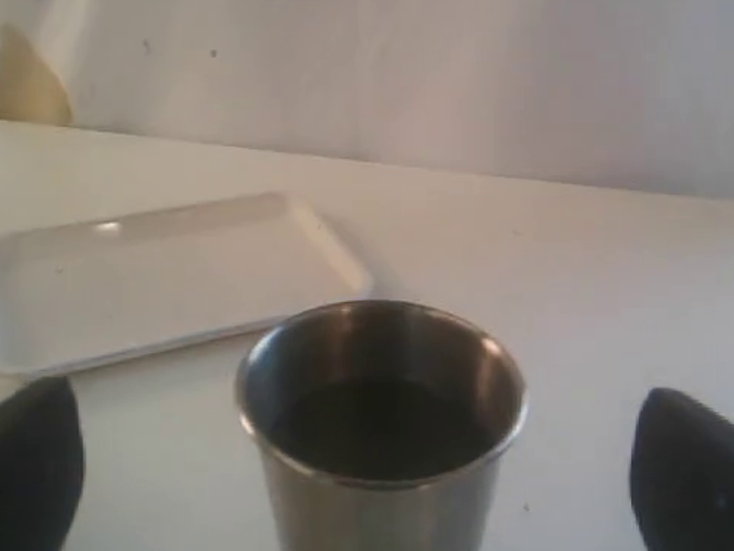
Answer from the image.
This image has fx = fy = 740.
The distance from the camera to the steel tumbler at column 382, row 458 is 0.23 metres.
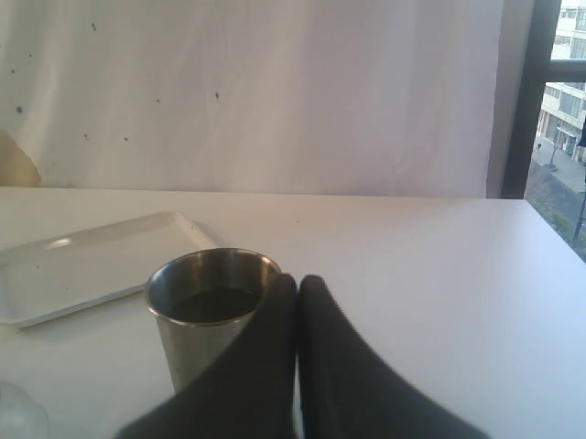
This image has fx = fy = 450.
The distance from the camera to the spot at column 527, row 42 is 0.68 metres.
